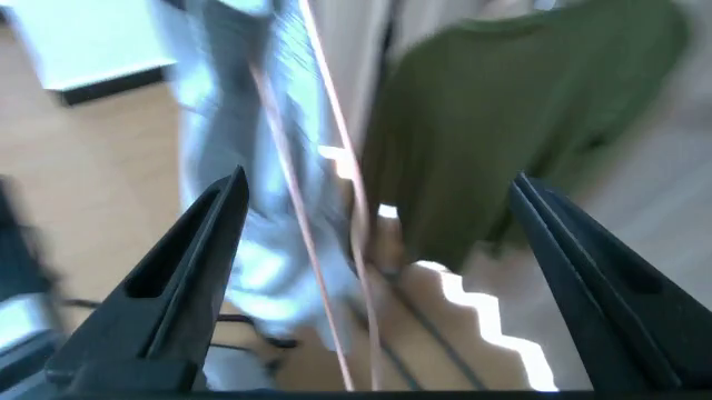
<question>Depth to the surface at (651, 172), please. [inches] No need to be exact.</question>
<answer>Approx. 23 inches.</answer>
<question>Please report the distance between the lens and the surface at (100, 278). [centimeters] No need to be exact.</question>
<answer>Approx. 115 centimeters.</answer>
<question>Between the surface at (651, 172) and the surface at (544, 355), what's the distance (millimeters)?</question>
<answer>Approx. 667 millimeters.</answer>
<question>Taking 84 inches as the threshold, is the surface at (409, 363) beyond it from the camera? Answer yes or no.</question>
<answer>No.</answer>
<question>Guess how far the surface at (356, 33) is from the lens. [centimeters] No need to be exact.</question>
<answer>Approx. 98 centimeters.</answer>
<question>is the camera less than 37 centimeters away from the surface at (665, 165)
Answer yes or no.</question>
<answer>No.</answer>
